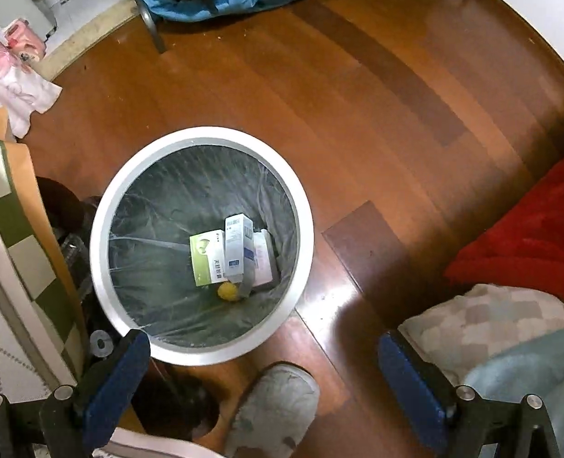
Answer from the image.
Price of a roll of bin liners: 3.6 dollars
1. What distance separates the bin @ <115, 216> from the point at <304, 421>? Report lengths in mm. Digits only.
432
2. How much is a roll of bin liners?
3.6 dollars
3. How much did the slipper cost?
I can't tell its price from the photo.
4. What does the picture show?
A gripper's view looks down at a round white bin with a dark liner and a few small boxes inside, standing on a wooden floor with a slipper and some fabric nearby.
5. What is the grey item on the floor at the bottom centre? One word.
Slipper
6. Check which of the bin @ <115, 216> and the point at <287, 366> is farther from the camera.
point at <287, 366>
